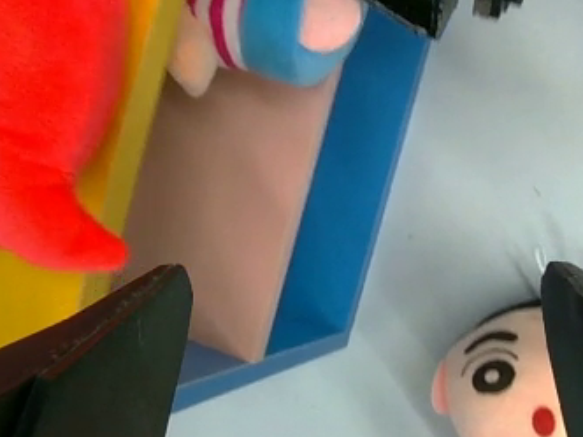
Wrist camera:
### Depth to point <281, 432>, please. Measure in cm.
That's 48.7 cm.

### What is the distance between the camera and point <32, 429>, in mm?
Depth: 86 mm.

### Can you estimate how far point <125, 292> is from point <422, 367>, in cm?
34.7 cm

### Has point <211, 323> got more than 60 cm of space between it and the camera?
nope

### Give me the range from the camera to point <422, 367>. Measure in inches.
That's 17.5 in.

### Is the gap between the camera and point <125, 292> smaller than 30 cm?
yep

